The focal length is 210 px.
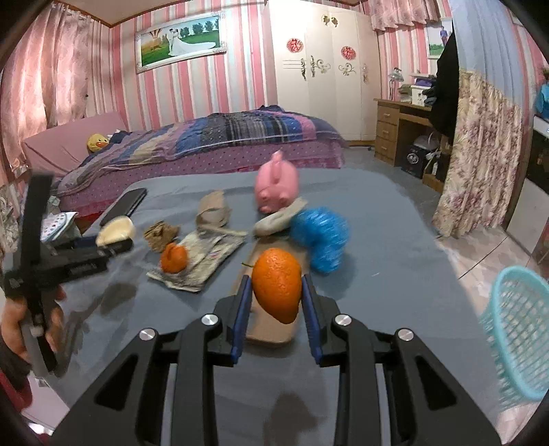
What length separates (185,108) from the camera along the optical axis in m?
2.516

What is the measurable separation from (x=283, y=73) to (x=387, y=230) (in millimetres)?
2548

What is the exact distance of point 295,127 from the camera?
1.168 metres

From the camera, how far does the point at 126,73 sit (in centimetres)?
189.4

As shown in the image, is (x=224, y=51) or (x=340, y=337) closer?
(x=340, y=337)

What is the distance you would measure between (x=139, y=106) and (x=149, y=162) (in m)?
2.240

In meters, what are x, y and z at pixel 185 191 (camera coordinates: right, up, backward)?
(-0.204, 0.076, -0.446)

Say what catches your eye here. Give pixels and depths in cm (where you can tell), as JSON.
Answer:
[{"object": "yellow duck toy", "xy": [97, 142]}, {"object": "wooden desk", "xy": [399, 127], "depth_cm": 177.3}, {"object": "bed", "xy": [219, 137], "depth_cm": 112.0}]

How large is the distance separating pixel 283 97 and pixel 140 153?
1.865 metres

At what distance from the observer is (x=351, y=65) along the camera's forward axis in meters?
2.108

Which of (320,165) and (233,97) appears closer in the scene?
(320,165)

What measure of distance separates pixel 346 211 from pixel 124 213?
17.88 inches

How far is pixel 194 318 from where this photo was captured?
0.198 meters

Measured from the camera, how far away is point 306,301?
0.094 meters

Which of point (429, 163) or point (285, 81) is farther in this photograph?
point (285, 81)

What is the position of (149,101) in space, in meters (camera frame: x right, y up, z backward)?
(-1.823, 1.798, -2.286)

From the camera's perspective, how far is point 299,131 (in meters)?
1.163

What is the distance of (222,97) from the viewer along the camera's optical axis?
2.576m
